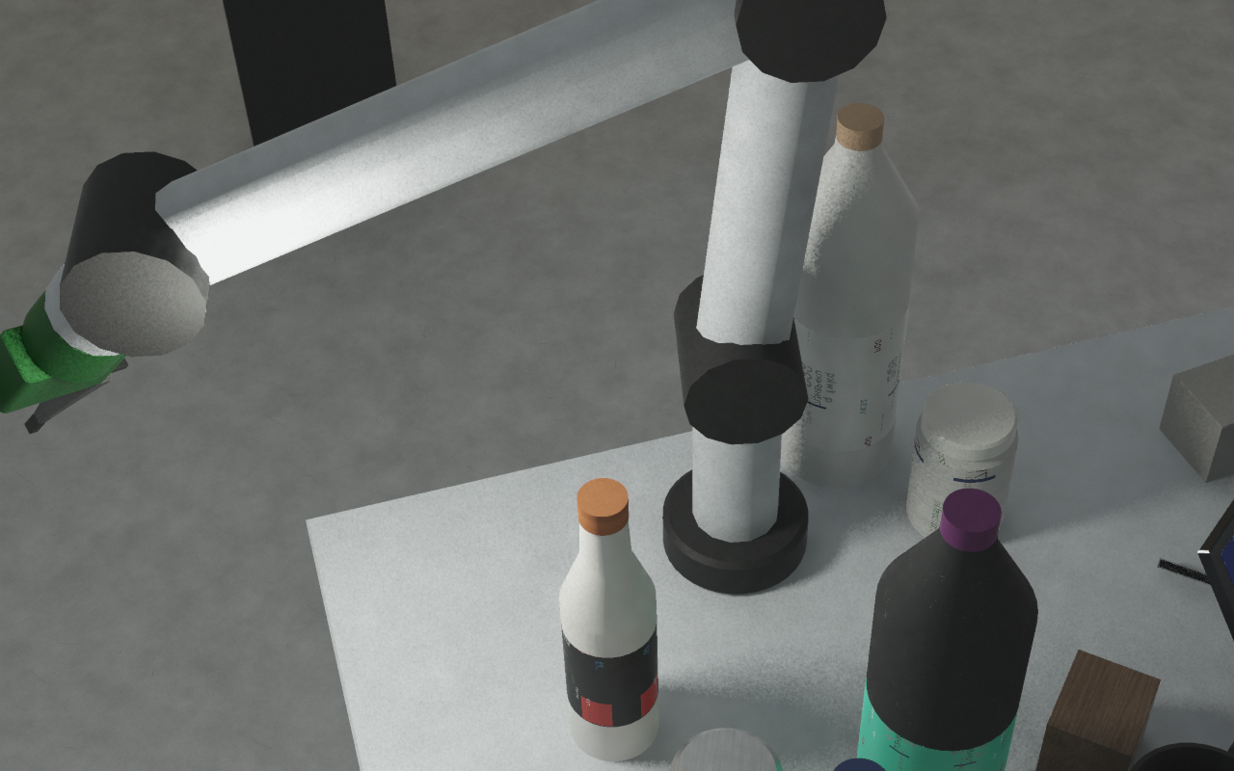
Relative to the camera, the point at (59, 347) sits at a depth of 1.08 m.
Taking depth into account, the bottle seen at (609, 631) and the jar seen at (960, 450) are 0.30 m apart.
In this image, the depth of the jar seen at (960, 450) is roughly 1.26 m.
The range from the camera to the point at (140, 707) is 2.27 m.
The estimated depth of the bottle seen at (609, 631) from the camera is 1.11 m.
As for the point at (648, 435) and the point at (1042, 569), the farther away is the point at (648, 435).
